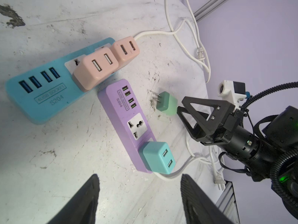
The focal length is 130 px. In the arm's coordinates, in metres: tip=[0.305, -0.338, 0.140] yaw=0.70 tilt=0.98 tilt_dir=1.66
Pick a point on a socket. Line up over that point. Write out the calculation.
Socket: pixel (137, 125)
Where the gripper would land: (86, 166)
Offset right in the image ≈ 0.072 m
Offset up in the image ≈ 0.059 m
Image right, in the arm's axes = (cos(yaw), sin(yaw)) = (cos(0.70), sin(0.70)) = (0.765, 0.644)
Image up, in the arm's axes = (-sin(yaw), cos(yaw)) = (-0.644, 0.765)
Move = offset right · image right + offset up · image up = 0.072 · (0.765, 0.644) + 0.059 · (-0.644, 0.765) = (0.017, 0.092) m
New position = tip + move = (0.305, -0.338) + (0.017, 0.092) = (0.322, -0.246) m
Length of the move = √(0.017² + 0.092²) = 0.094 m
Already lined up (within 0.02 m)? 0.094 ≥ 0.02, so no
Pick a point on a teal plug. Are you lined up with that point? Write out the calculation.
Teal plug: pixel (158, 156)
Where the gripper would land: (86, 166)
Offset right in the image ≈ 0.073 m
Offset up in the image ≈ 0.013 m
Image right, in the arm's axes = (cos(yaw), sin(yaw)) = (cos(0.70), sin(0.70)) = (0.765, 0.644)
Image up, in the arm's axes = (-sin(yaw), cos(yaw)) = (-0.644, 0.765)
Move = offset right · image right + offset up · image up = 0.073 · (0.765, 0.644) + 0.013 · (-0.644, 0.765) = (0.047, 0.057) m
New position = tip + move = (0.305, -0.338) + (0.047, 0.057) = (0.352, -0.281) m
Length of the move = √(0.047² + 0.057²) = 0.074 m
Lined up (within 0.02 m)? 0.074 ≥ 0.02, so no
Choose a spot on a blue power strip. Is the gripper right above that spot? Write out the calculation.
Blue power strip: pixel (44, 97)
Where the gripper would land: (86, 166)
Offset right in the image ≈ -0.064 m
Offset up in the image ≈ 0.075 m
Image right, in the arm's axes = (cos(yaw), sin(yaw)) = (cos(0.70), sin(0.70)) = (0.765, 0.644)
Image up, in the arm's axes = (-sin(yaw), cos(yaw)) = (-0.644, 0.765)
Move = offset right · image right + offset up · image up = -0.064 · (0.765, 0.644) + 0.075 · (-0.644, 0.765) = (-0.097, 0.016) m
New position = tip + move = (0.305, -0.338) + (-0.097, 0.016) = (0.208, -0.322) m
Length of the move = √((-0.097)² + 0.016²) = 0.098 m
Lined up (within 0.02 m)? 0.098 ≥ 0.02, so no
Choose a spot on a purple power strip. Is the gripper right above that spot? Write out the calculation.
Purple power strip: pixel (121, 116)
Where the gripper would land: (86, 166)
Offset right in the image ≈ 0.035 m
Offset up in the image ≈ 0.069 m
Image right, in the arm's axes = (cos(yaw), sin(yaw)) = (cos(0.70), sin(0.70)) = (0.765, 0.644)
Image up, in the arm's axes = (-sin(yaw), cos(yaw)) = (-0.644, 0.765)
Move = offset right · image right + offset up · image up = 0.035 · (0.765, 0.644) + 0.069 · (-0.644, 0.765) = (-0.018, 0.075) m
New position = tip + move = (0.305, -0.338) + (-0.018, 0.075) = (0.287, -0.263) m
Length of the move = √((-0.018)² + 0.075²) = 0.077 m
Lined up (within 0.02 m)? 0.077 ≥ 0.02, so no
